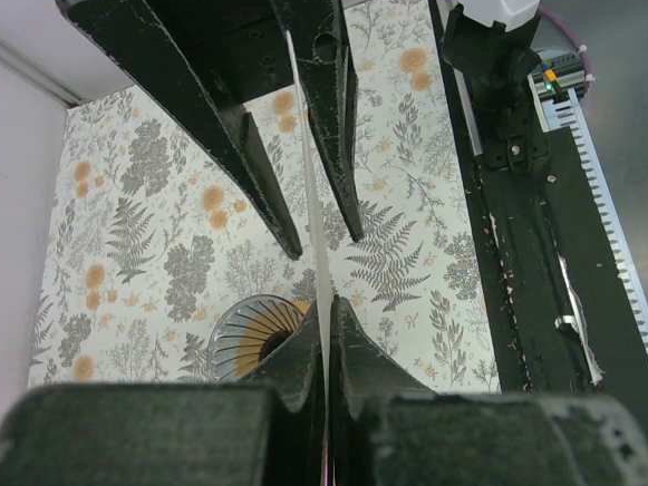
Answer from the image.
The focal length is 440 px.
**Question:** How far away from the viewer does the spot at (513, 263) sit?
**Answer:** 48.5 centimeters

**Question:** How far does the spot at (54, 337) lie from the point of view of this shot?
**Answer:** 70.8 centimeters

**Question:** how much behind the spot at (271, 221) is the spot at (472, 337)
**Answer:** 30.2 centimeters

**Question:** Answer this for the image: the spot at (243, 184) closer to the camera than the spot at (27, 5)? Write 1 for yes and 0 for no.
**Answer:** 1

